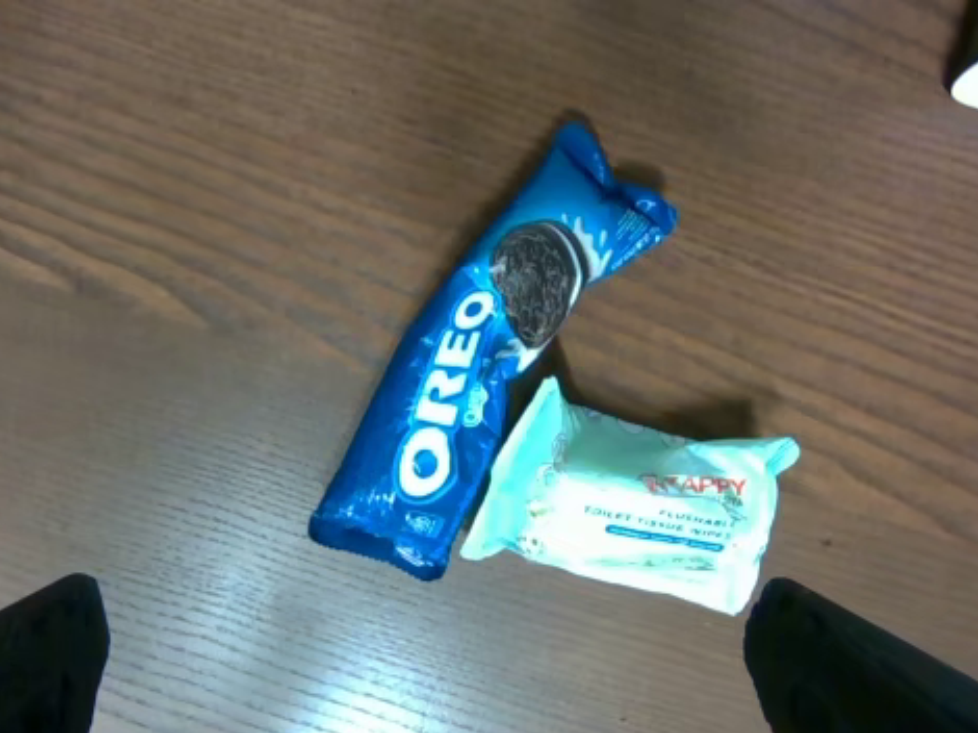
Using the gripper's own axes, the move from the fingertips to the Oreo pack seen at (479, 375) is 0.9 inches right, 1.8 inches down and 6.6 inches forward.
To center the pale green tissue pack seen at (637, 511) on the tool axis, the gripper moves 3.3 inches right and 3.5 inches down.
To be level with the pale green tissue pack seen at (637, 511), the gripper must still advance 5.6 inches.
